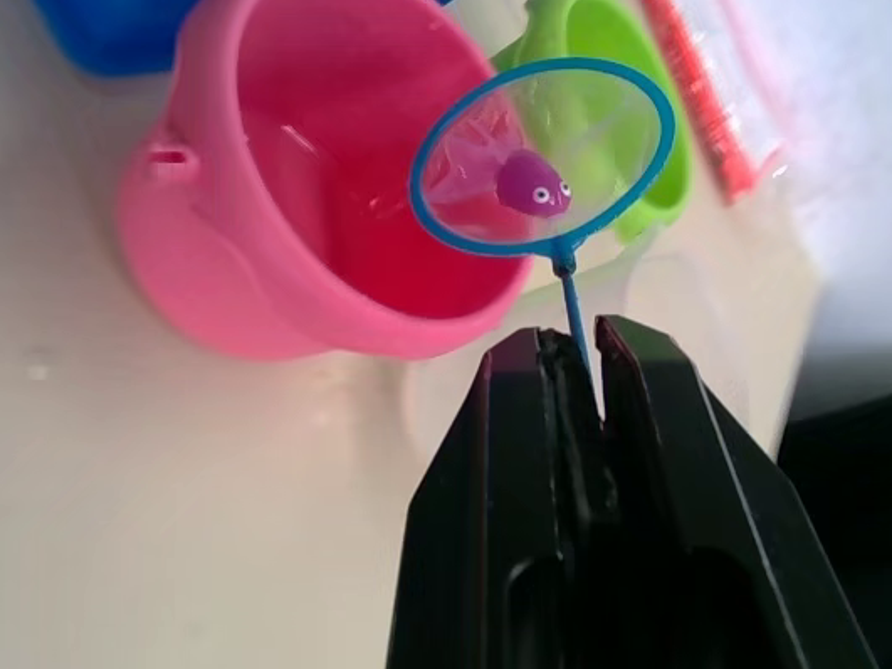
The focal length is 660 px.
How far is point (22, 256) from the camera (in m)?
0.17
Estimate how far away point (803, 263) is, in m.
0.69
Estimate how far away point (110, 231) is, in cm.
18.9
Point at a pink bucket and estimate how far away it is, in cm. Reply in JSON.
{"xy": [274, 239], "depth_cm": 15.0}
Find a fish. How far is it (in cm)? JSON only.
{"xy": [531, 189], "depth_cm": 17.7}
